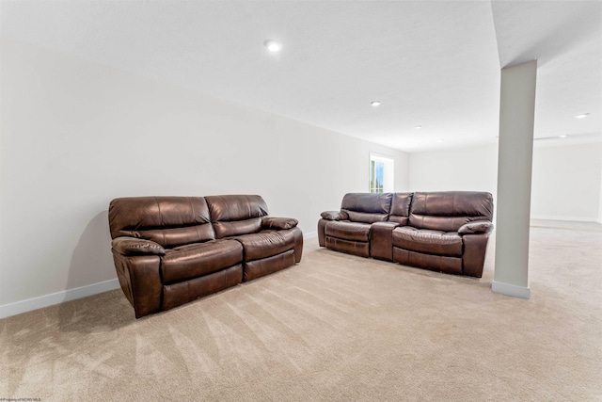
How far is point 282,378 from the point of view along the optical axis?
4.42 ft

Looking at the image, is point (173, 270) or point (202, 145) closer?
point (173, 270)

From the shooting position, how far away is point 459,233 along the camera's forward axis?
116 inches

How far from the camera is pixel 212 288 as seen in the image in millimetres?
2379

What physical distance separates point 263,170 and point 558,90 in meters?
4.34

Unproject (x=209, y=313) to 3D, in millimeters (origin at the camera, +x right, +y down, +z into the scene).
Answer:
(-793, 968, 2068)

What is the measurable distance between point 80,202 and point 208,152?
1524mm

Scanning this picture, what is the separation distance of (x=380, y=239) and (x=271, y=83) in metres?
2.60

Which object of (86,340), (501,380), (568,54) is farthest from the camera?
(568,54)

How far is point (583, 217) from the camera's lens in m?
6.80

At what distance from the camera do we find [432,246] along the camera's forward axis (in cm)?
298

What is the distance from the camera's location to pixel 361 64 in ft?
8.45

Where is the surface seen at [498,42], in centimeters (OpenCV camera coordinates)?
(164, -131, 199)

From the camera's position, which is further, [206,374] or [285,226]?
[285,226]

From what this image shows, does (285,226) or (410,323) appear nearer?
(410,323)

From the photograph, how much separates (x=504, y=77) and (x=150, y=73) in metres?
3.75

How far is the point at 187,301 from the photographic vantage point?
2223 mm

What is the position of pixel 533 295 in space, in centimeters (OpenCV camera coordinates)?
(226, 91, 233)

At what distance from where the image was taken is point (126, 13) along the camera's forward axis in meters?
1.81

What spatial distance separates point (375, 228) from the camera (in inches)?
139

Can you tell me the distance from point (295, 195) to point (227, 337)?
324 cm

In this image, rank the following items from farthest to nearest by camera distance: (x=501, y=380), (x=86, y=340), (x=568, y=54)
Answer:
(x=568, y=54), (x=86, y=340), (x=501, y=380)

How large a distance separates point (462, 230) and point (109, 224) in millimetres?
3953
